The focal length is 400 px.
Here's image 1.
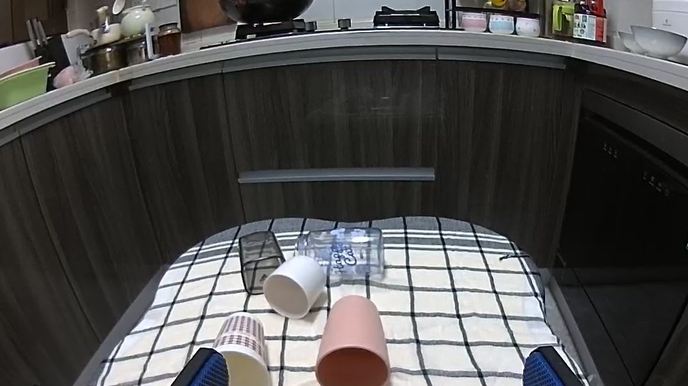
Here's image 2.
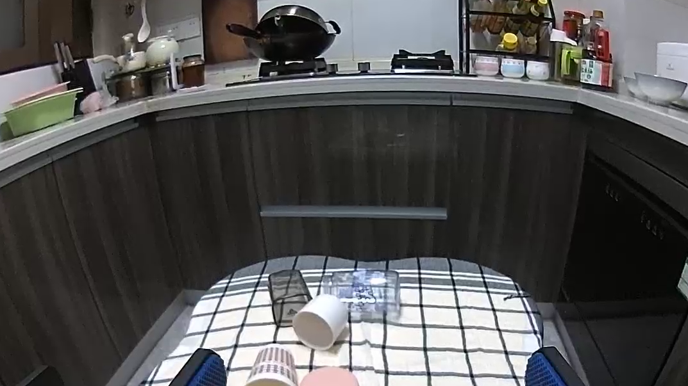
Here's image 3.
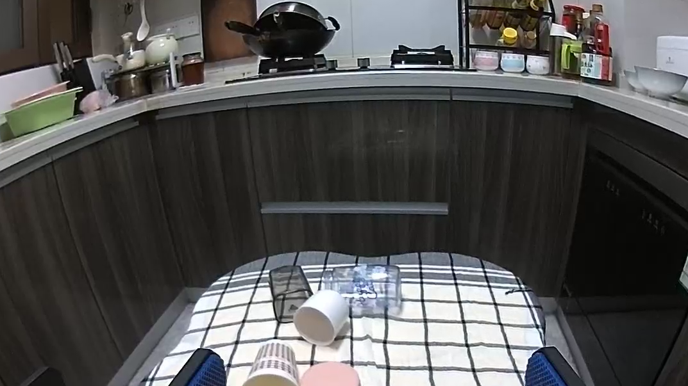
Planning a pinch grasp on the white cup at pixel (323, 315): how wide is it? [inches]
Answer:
It measures about 3 inches.
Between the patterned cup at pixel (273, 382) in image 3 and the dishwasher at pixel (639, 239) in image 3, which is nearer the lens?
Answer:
That would be the patterned cup.
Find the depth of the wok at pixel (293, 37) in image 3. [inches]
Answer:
Estimated at 46 inches.
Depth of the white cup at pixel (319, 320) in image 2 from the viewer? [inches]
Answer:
Roughly 21 inches.
